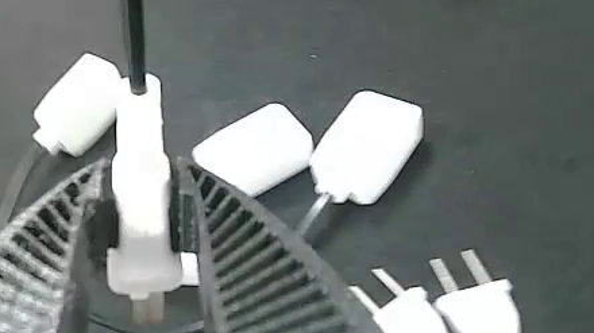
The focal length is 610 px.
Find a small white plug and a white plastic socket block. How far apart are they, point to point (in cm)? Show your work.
Small white plug: pixel (407, 320), depth: about 21.7 cm
White plastic socket block: pixel (254, 154), depth: about 27.8 cm
Offset in the image plane: about 7.3 cm
Depth offset = 27.8 - 21.7 = 6.1 cm
Distance = sqrt(offset in the image plane^2 + depth offset^2) = sqrt(7.3^2 + 6.1^2) = 9.5 cm
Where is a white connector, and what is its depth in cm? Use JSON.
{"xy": [482, 316], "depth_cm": 21.2}
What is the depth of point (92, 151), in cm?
33.5
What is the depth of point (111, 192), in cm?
12.2
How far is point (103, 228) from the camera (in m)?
0.118
